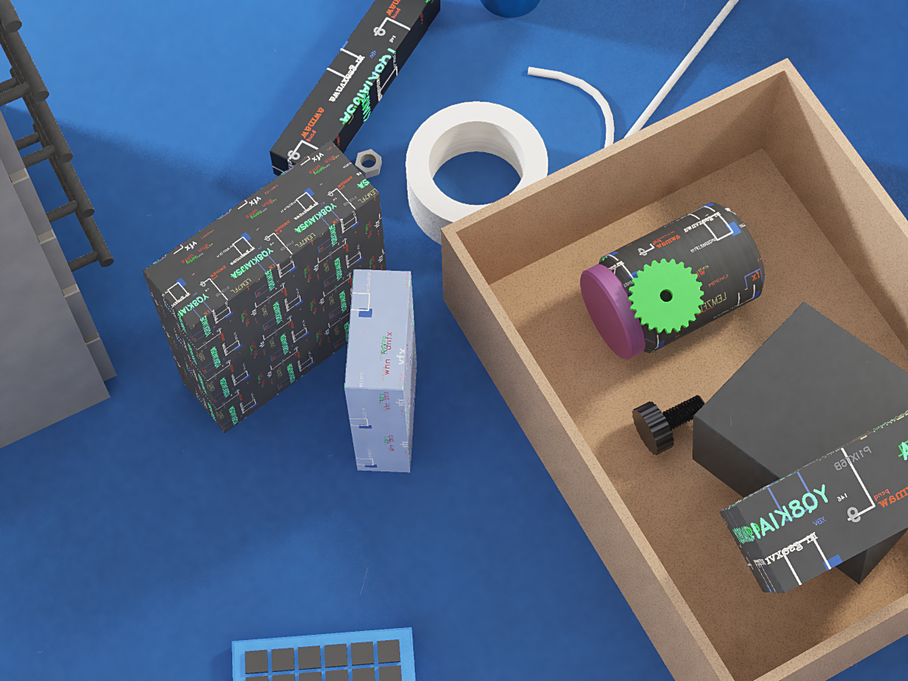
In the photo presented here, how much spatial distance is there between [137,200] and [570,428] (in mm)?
435

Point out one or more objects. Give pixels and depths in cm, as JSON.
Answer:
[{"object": "gear", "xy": [662, 309], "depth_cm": 137.0}]

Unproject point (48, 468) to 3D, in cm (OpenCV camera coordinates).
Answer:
(-30.8, 9.7, 141.5)

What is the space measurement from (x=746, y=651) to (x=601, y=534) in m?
0.136

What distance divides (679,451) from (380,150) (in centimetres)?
35.0

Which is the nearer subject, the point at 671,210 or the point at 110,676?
the point at 110,676

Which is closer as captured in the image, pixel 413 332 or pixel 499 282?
pixel 413 332

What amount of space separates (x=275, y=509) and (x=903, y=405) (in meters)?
0.464

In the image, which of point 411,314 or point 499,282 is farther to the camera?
point 499,282

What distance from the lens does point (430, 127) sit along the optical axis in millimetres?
1479

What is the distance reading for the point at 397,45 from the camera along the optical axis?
1.523 meters

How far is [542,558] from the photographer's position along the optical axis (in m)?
1.383

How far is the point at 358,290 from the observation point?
4.248 feet

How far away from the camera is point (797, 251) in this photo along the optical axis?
1.482 metres

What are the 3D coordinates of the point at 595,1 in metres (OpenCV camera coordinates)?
(0.120, -0.287, 1.584)

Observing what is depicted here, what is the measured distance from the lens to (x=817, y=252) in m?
1.481

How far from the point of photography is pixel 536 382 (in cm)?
131.1

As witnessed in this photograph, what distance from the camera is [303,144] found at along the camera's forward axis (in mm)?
1485
